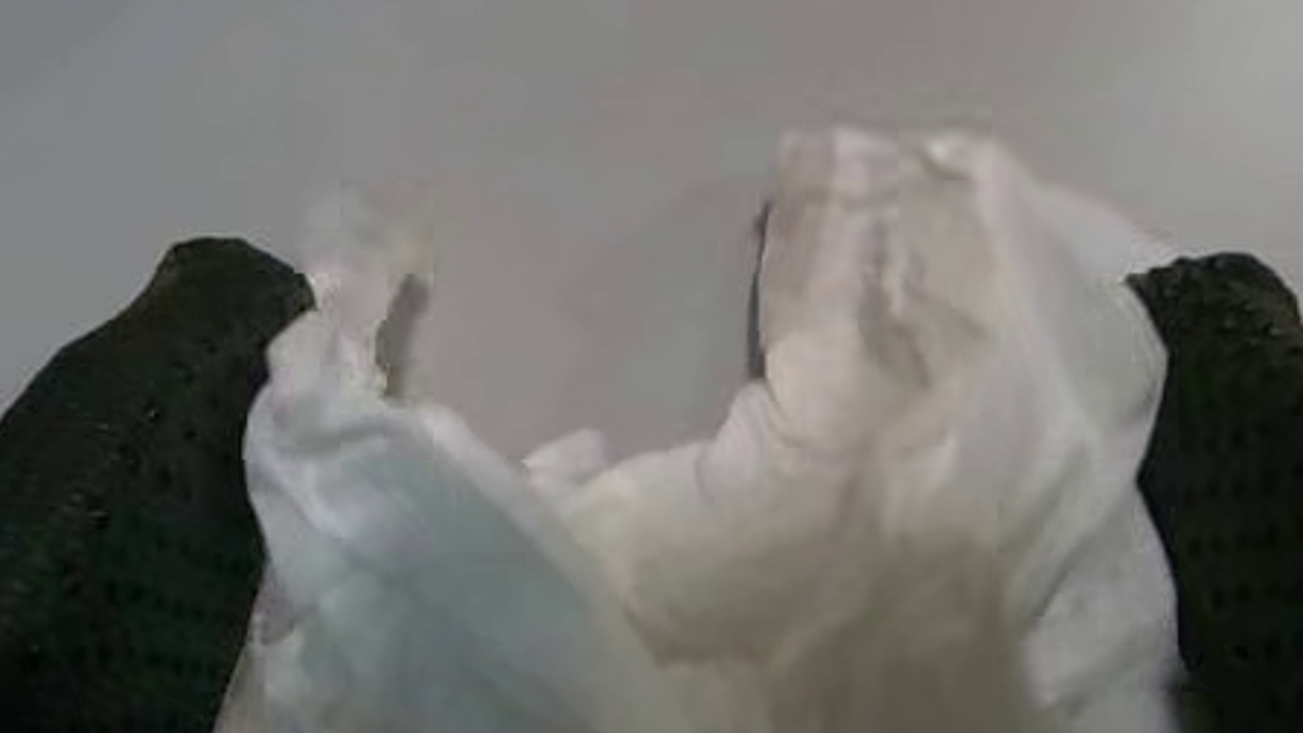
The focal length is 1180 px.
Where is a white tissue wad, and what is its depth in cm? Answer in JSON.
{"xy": [740, 676], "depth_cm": 7.2}
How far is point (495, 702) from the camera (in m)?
0.070
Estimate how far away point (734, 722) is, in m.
0.070
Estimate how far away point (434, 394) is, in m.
0.103
